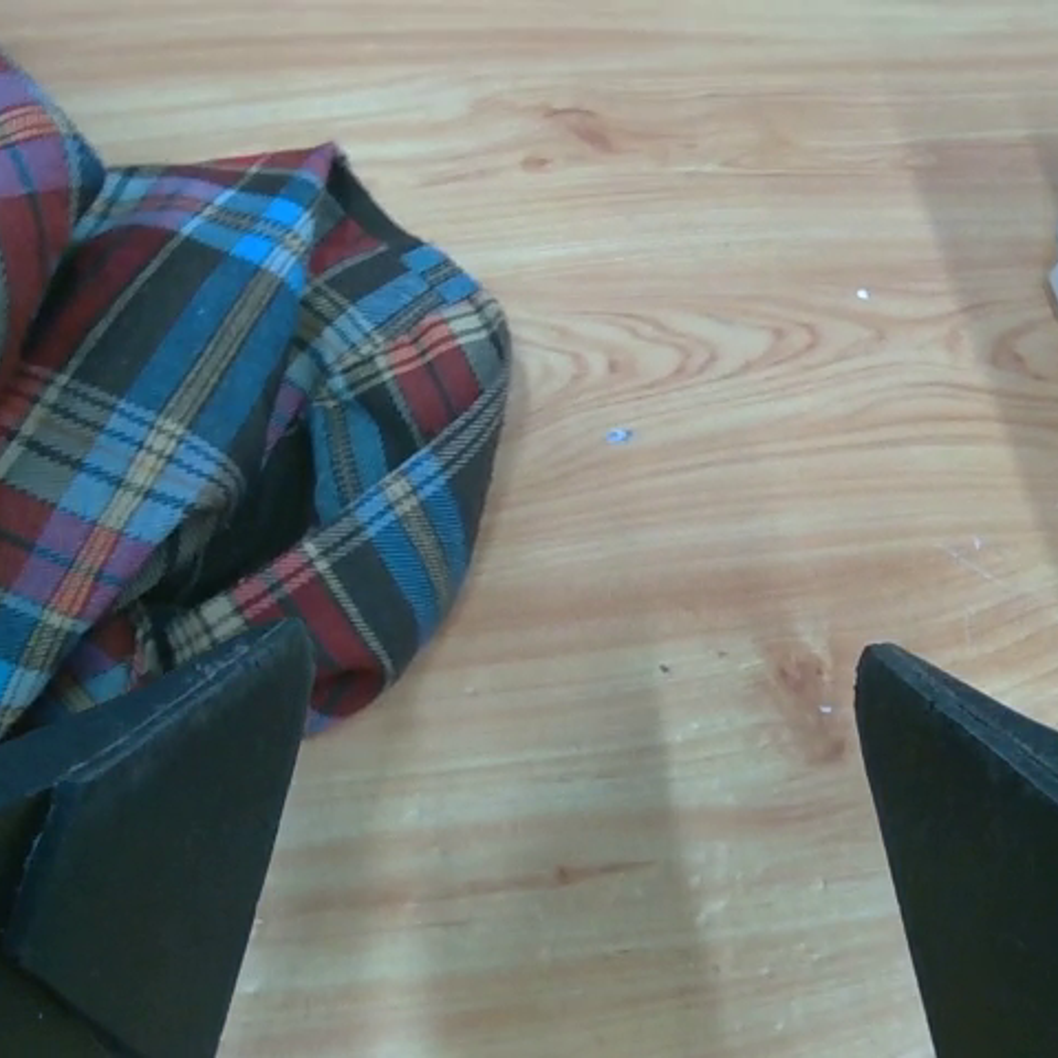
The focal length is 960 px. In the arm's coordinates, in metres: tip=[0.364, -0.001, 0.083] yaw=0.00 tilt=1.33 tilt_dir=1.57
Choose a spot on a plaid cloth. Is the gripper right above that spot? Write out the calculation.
Plaid cloth: at (73, 406)
Going straight down, the gripper lands at: (584, 763)
Offset right in the image ≈ -0.095 m
Offset up in the image ≈ 0.049 m
Image right, in the arm's axes = (cos(yaw), sin(yaw)) = (cos(0.00), sin(0.00)) = (1.000, 0.000)
Image up, in the arm's axes = (-sin(yaw), cos(yaw)) = (0.000, 1.000)
Move = offset right * image right + offset up * image up = -0.095 * (1.000, 0.000) + 0.049 * (0.000, 1.000) = (-0.095, 0.049) m
New position = tip + move = (0.364, -0.001) + (-0.095, 0.049) = (0.269, 0.048) m
Distance to move = sqrt((-0.095)^2 + 0.049^2) = 0.107 m
Lined up (within 0.02 m)? 0.107 >= 0.02, so no
